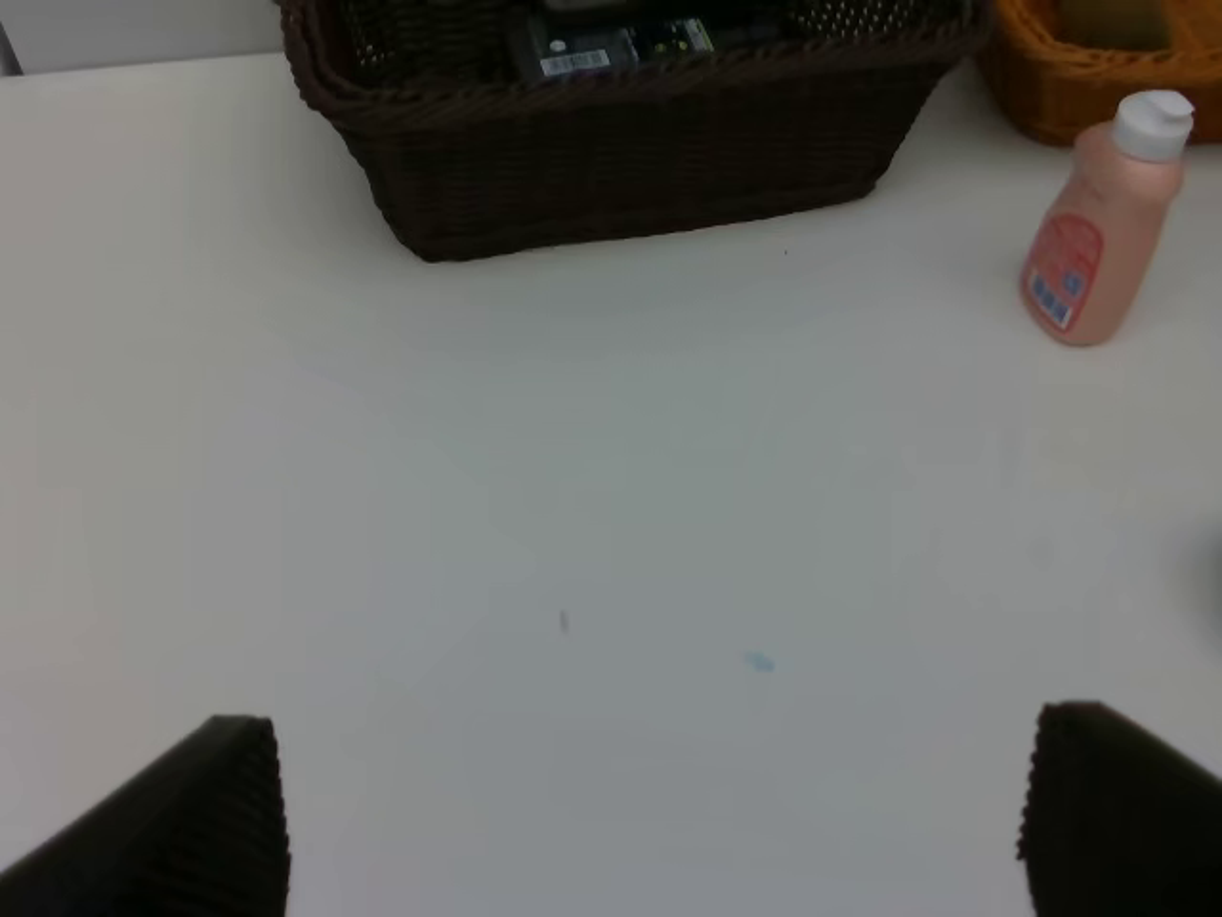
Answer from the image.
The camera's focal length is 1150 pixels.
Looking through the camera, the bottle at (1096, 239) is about 488 mm away.
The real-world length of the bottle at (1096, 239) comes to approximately 114 mm.
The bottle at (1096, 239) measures 43 mm across.
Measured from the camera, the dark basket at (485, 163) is 489 mm away.
